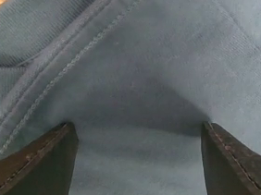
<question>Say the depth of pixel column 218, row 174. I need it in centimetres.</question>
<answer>Approximately 9.8 cm</answer>
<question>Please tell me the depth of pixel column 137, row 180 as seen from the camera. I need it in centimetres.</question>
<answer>Approximately 16.3 cm</answer>
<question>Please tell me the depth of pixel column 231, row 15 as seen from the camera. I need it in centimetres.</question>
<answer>Approximately 13.8 cm</answer>
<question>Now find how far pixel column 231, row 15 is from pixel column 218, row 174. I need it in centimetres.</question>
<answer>Approximately 6.8 cm</answer>
